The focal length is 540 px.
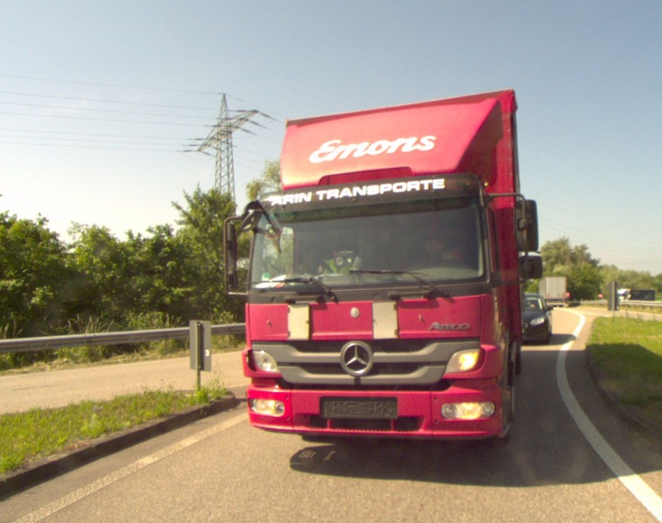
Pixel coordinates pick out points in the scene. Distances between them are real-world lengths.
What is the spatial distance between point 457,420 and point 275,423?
1641 mm

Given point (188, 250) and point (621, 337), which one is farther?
point (188, 250)

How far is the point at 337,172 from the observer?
4902 millimetres

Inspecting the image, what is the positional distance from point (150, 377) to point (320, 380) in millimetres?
8824

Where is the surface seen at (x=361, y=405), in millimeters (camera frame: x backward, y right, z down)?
(-4194, 269, 1152)

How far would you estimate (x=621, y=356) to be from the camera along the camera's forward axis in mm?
10942

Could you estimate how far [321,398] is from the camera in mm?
4270

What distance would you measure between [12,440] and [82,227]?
65.0 ft

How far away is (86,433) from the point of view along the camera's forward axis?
19.5ft

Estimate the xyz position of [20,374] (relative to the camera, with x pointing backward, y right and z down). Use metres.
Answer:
(-13.18, -7.32, 2.73)

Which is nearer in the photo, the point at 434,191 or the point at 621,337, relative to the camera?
the point at 434,191

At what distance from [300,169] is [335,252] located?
110cm

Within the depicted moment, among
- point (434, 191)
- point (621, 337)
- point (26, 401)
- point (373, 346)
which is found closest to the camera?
point (373, 346)

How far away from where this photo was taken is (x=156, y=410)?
661cm

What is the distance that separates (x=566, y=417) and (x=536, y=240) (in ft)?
11.6

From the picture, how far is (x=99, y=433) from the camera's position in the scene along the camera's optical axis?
20.4ft

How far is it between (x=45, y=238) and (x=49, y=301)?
2.46 metres

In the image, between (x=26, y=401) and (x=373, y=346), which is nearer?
(x=373, y=346)

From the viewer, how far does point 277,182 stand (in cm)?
513

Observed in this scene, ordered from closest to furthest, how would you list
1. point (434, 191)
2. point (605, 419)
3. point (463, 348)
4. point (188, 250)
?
point (463, 348)
point (434, 191)
point (605, 419)
point (188, 250)

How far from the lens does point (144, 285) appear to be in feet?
72.6

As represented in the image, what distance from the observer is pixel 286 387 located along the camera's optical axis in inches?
172

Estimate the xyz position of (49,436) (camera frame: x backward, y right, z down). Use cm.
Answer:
(-655, -334, 211)
